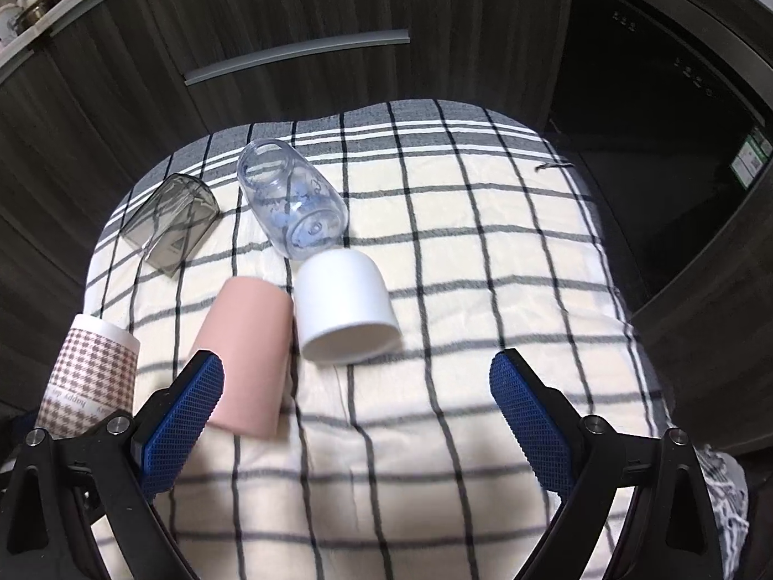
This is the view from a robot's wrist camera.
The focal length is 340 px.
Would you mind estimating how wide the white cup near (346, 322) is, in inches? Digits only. 2.5
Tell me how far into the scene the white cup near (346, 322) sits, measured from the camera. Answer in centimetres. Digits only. 19.9
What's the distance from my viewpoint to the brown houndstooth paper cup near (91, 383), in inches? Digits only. 5.5
